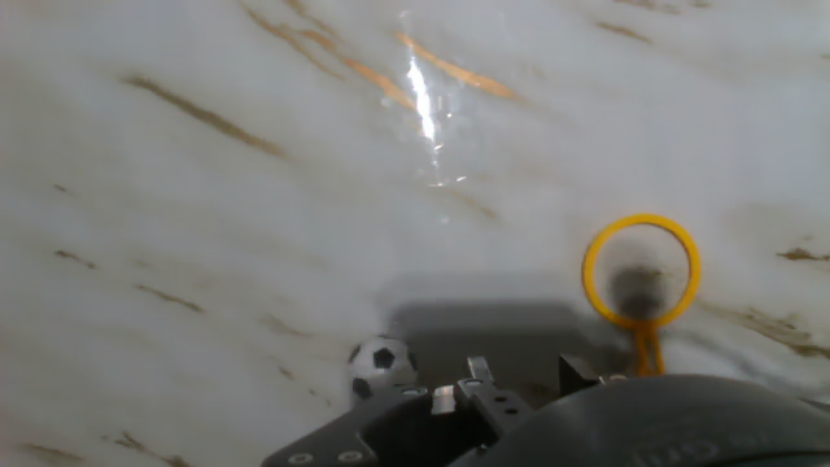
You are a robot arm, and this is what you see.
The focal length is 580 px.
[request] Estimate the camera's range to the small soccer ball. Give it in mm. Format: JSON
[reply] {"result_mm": 278}
